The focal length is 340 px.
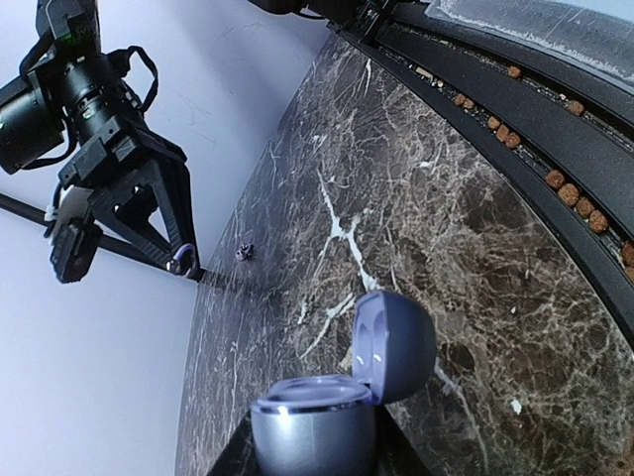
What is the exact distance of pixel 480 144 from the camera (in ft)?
0.466

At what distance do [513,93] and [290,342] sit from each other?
22.6cm

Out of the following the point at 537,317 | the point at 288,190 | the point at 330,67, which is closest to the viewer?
the point at 537,317

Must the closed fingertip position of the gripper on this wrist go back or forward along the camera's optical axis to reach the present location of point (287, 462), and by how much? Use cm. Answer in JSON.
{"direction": "back", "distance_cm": 3.6}

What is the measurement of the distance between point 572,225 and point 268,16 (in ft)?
2.068

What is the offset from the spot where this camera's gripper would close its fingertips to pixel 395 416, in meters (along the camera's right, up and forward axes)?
(0.037, -0.026, 0.044)

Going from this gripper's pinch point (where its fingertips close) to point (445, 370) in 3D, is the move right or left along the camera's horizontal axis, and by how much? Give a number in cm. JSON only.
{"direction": "right", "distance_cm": 5.2}

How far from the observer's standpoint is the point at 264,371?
28.8 centimetres

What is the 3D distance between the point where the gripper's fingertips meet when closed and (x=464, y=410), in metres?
0.058

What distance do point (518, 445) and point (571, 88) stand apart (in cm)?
13.4

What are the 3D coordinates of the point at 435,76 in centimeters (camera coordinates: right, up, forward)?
(8.6, 11.0, 20.2)

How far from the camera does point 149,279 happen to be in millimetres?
856

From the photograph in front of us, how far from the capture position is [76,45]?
198 mm

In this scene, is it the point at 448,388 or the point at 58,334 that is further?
the point at 58,334

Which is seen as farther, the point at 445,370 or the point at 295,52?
the point at 295,52

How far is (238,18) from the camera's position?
0.537 meters

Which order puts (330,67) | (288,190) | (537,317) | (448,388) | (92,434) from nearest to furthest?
(537,317), (448,388), (288,190), (330,67), (92,434)

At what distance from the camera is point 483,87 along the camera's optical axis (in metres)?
0.149

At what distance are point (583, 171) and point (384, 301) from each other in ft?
0.301

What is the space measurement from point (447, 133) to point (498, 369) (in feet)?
0.407

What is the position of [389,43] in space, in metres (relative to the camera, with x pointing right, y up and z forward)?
(0.075, 0.181, 0.272)

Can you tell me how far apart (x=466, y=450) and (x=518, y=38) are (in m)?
0.185

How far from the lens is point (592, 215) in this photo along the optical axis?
0.088m

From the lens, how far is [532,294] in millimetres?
99

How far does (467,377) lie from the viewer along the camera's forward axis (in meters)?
0.111

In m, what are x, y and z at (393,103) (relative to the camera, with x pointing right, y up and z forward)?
(0.063, 0.100, 0.234)

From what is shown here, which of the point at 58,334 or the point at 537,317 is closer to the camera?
the point at 537,317
